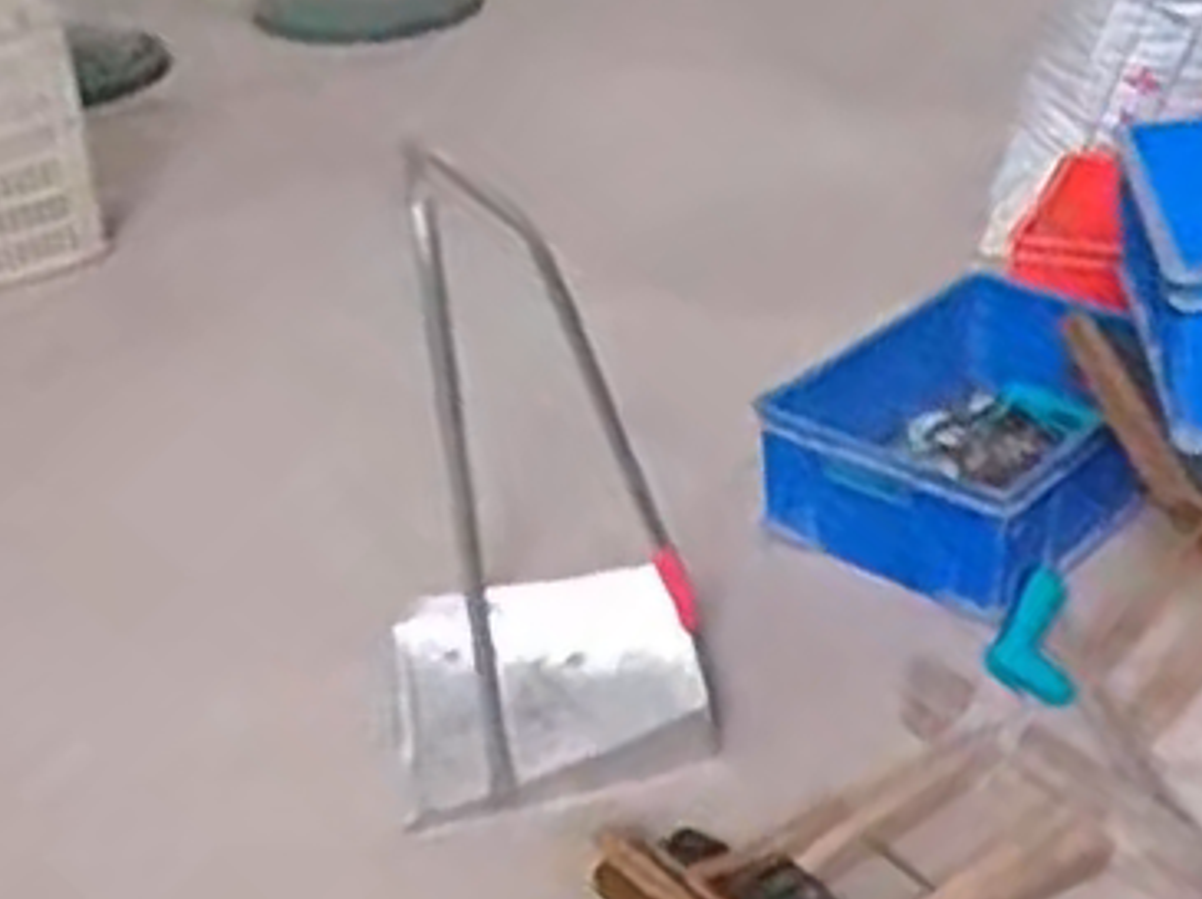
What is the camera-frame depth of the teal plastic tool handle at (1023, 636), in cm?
161.7
